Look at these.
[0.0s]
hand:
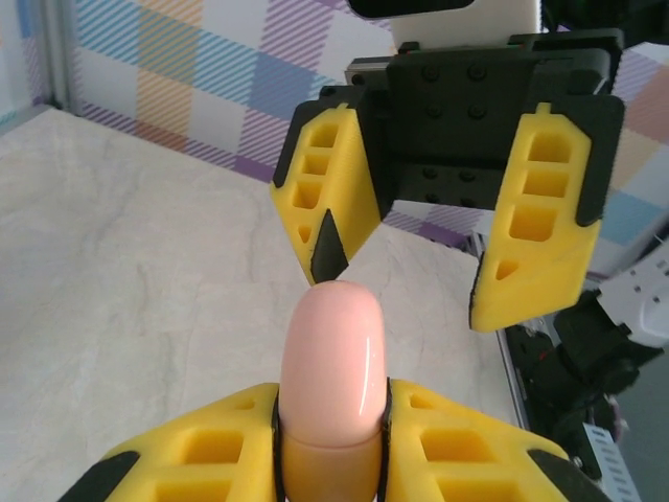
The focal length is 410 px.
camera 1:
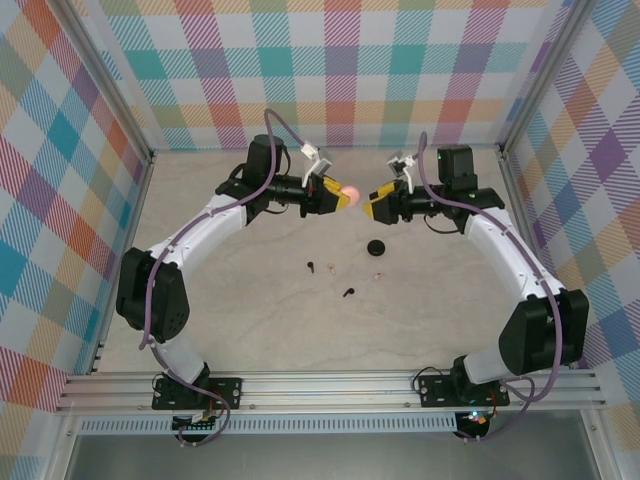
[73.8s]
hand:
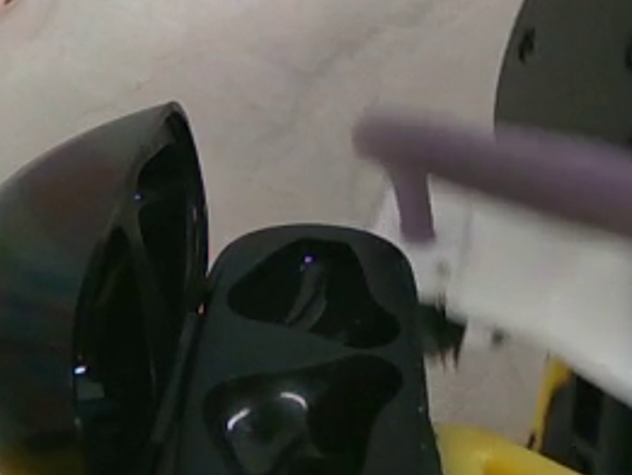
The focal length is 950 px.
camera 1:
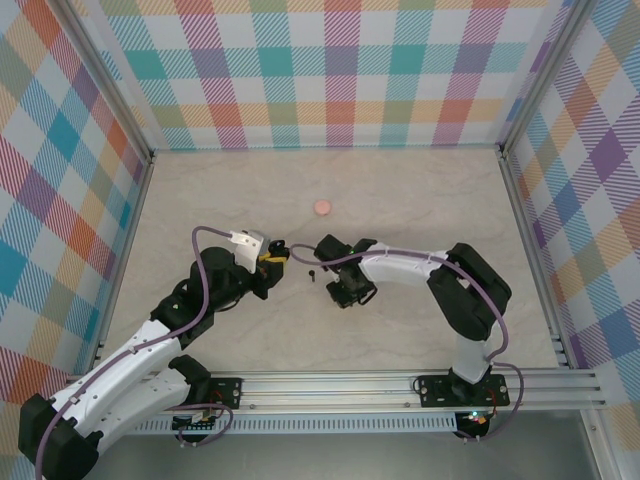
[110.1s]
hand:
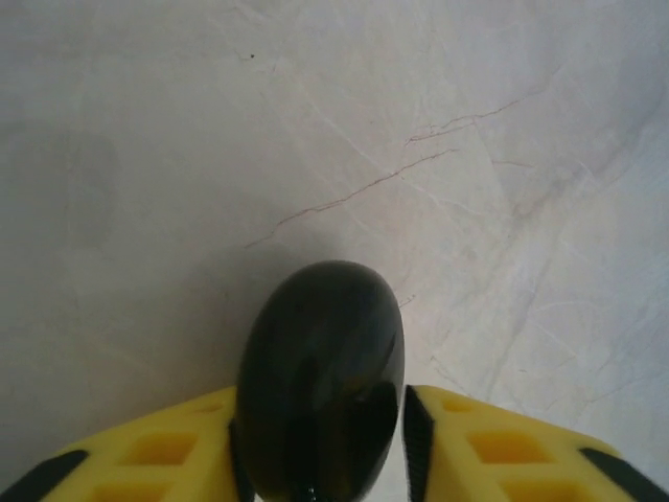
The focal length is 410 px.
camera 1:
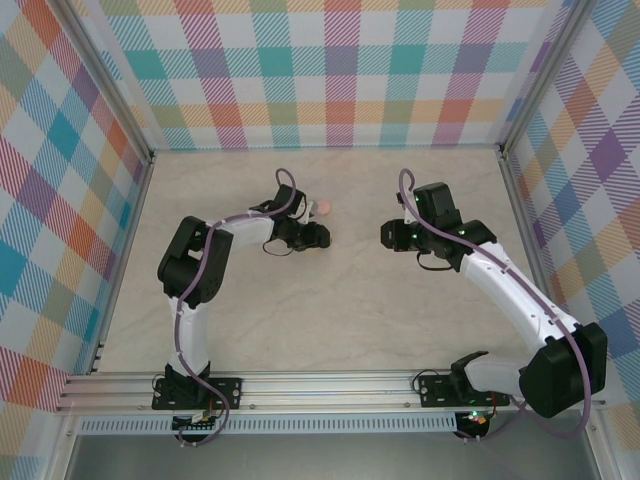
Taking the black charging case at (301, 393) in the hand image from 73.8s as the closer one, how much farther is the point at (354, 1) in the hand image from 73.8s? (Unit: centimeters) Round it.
36 cm
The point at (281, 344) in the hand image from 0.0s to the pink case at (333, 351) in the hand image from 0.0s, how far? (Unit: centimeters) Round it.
38 cm
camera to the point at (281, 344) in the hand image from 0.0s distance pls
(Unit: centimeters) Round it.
44 cm
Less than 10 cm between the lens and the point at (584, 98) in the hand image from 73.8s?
No
